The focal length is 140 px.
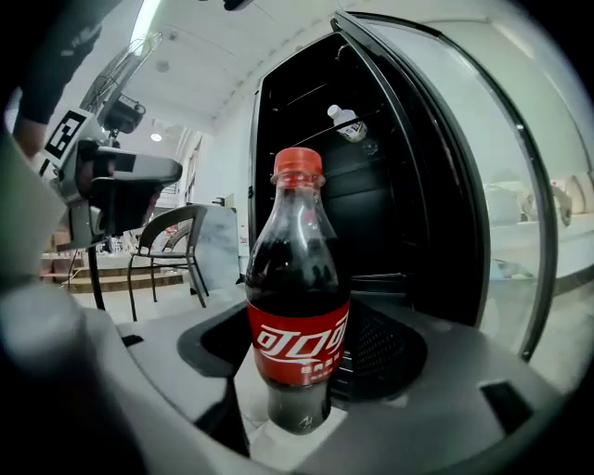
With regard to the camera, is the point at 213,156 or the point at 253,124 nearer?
the point at 253,124

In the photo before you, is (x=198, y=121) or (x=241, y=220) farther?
(x=198, y=121)

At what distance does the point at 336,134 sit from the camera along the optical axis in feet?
1.74

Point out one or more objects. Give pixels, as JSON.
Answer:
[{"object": "soda bottle", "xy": [300, 305]}]

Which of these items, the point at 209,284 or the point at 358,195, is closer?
the point at 358,195

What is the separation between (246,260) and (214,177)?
1588mm

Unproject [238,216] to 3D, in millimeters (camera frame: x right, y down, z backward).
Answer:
(-667, -204, -1480)

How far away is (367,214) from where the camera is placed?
18.53 inches

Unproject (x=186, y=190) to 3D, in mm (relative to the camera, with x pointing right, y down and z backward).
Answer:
(-5466, -2151, -5538)

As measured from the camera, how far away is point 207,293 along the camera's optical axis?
3.316ft

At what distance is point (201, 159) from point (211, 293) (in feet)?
10.62

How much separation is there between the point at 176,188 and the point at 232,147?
23.200 feet

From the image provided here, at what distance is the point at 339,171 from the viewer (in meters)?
0.52

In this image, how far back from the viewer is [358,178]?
0.48 metres

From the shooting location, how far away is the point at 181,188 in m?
5.86

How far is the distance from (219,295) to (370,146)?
140.2 cm

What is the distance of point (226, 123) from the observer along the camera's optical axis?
193.9cm

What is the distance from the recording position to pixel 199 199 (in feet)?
8.36
